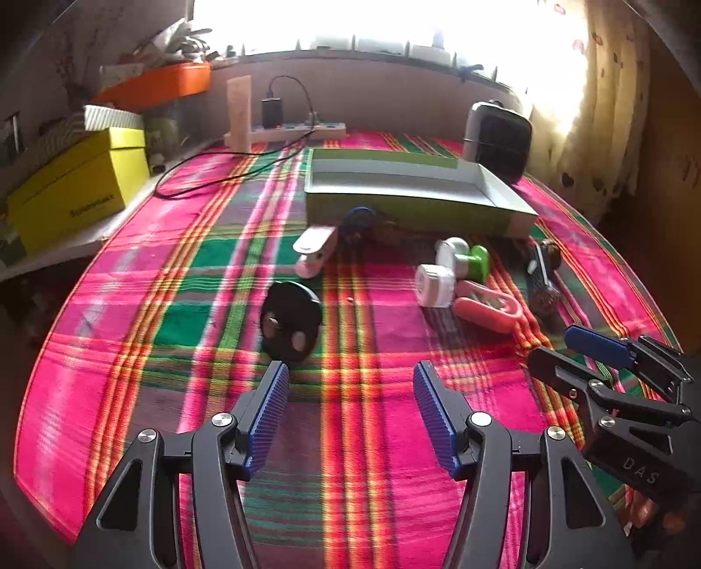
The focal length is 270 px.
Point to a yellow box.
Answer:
(83, 187)

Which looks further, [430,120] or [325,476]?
[430,120]

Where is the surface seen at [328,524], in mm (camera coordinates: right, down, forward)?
(-9, 97, 85)

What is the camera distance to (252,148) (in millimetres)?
436

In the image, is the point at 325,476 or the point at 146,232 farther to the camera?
the point at 146,232

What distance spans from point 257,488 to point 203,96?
753 millimetres

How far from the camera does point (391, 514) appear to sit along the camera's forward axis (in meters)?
0.088

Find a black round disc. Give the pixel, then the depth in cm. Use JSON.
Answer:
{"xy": [289, 321], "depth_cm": 13.7}

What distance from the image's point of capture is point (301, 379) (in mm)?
135

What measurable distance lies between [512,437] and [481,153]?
427mm

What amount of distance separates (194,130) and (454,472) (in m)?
0.737

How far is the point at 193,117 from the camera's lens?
1.484 ft

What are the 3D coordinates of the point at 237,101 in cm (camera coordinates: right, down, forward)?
(-18.5, -31.9, 32.8)

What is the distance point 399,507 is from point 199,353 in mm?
134

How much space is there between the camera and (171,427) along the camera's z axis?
0.348ft

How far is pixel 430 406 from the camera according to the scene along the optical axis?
0.292 feet

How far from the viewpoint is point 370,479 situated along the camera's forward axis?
0.100m

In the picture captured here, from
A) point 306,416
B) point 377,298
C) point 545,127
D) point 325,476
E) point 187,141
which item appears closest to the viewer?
point 325,476

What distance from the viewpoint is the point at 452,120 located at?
1.934 ft

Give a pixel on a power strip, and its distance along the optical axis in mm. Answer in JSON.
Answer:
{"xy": [298, 129], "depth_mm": 453}
